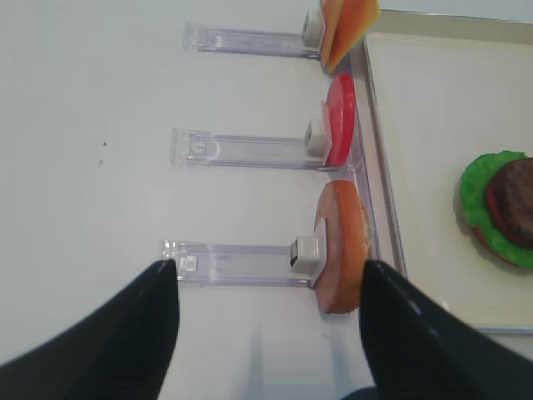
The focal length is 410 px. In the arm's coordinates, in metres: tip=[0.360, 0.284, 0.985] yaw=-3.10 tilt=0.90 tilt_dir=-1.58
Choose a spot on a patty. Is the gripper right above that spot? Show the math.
Patty: pixel (510, 189)
Spot straight below the gripper: (250, 362)
Offset right in the picture ≈ 0.219 m
Offset up in the picture ≈ 0.131 m
Picture right, in the arm's axes = (cos(yaw), sin(yaw)) = (cos(-3.10), sin(-3.10)) = (-0.999, -0.042)
Picture up, in the arm's axes = (-sin(yaw), cos(yaw)) = (0.042, -0.999)
Move = offset right · picture right + offset up · picture up = 0.219 · (-0.999, -0.042) + 0.131 · (0.042, -0.999) = (-0.213, -0.140) m
Target = tip + move = (0.360, 0.284) + (-0.213, -0.140) = (0.147, 0.144) m
Distance to move = √((-0.213)² + (-0.140)²) = 0.255 m
Lined up (within 0.02 m)? 0.255 ≥ 0.02, so no
